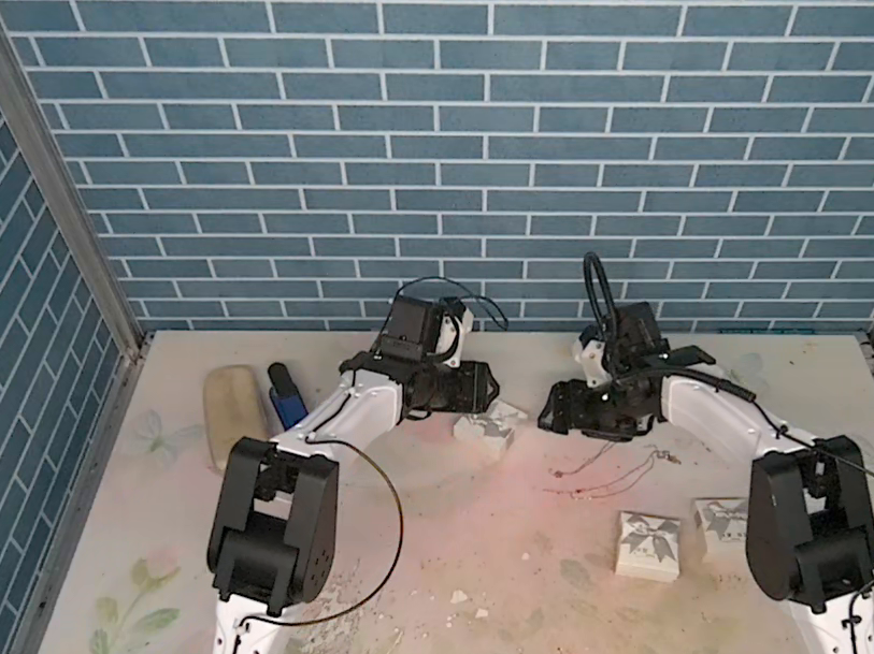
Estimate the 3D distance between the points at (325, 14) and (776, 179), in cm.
61.5
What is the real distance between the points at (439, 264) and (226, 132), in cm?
34.0
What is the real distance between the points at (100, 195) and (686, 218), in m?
0.807
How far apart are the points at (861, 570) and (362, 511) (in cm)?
60.3
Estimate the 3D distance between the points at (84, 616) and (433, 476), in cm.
45.2
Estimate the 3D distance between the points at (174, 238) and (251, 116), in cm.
24.7
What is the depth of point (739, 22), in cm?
89.9
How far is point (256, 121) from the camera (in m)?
0.992
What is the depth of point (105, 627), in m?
0.929
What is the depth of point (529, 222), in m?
1.109
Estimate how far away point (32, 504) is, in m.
1.009
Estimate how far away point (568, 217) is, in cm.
110.2
